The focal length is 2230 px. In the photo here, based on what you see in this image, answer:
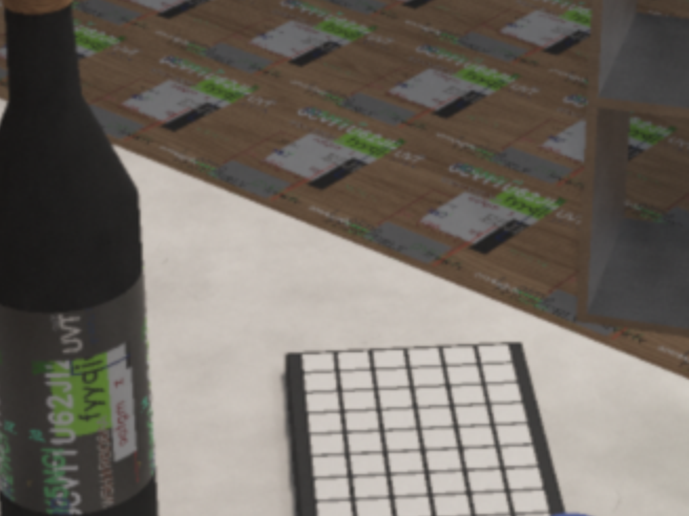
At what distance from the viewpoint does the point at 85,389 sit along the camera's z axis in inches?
39.90

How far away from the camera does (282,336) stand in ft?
4.107

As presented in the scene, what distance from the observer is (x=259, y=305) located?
4.203 feet

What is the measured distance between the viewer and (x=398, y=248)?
100.43 inches

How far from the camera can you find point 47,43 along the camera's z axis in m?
0.951

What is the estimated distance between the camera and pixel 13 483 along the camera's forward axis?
1.049m

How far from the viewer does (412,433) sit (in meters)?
1.140

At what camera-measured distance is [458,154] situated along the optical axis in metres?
2.749

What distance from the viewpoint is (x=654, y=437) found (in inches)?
45.79
